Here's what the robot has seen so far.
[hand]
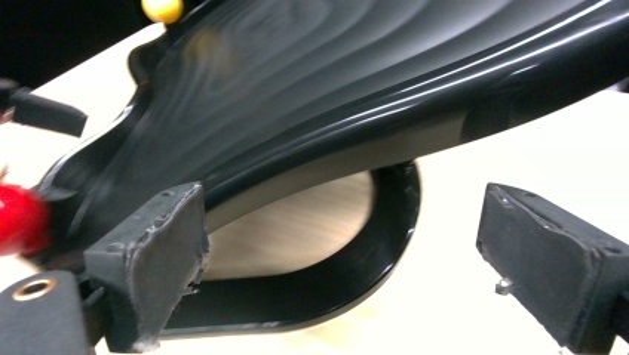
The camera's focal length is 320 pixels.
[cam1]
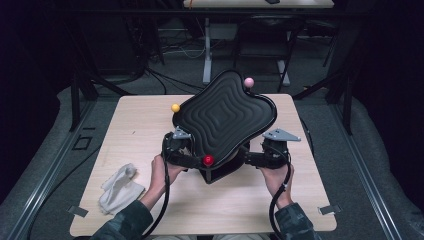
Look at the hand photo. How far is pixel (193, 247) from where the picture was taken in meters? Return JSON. {"estimate_m": 0.087}
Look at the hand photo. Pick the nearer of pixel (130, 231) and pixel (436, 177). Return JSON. {"estimate": "pixel (130, 231)"}
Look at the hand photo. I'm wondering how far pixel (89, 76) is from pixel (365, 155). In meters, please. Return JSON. {"estimate_m": 0.545}
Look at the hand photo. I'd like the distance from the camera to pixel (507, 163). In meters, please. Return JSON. {"estimate_m": 0.317}
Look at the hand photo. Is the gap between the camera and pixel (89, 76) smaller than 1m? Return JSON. {"estimate": true}
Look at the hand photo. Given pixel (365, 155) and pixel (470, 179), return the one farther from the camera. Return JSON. {"estimate": "pixel (470, 179)"}
